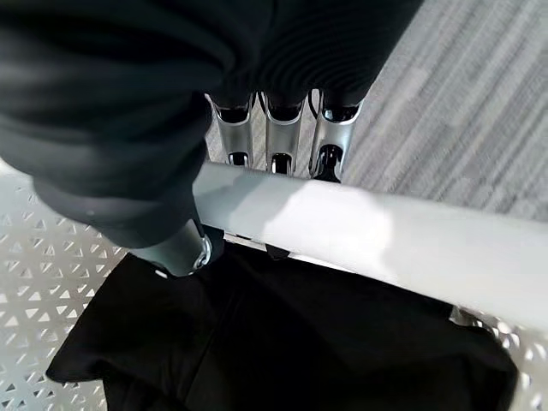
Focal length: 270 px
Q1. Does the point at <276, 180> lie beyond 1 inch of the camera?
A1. yes

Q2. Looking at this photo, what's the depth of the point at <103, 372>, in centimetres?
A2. 17.7

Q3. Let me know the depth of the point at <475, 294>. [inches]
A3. 2.9

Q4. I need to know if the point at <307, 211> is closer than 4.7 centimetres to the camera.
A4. no

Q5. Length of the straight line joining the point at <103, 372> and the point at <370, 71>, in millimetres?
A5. 220

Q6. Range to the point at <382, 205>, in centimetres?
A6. 7.9

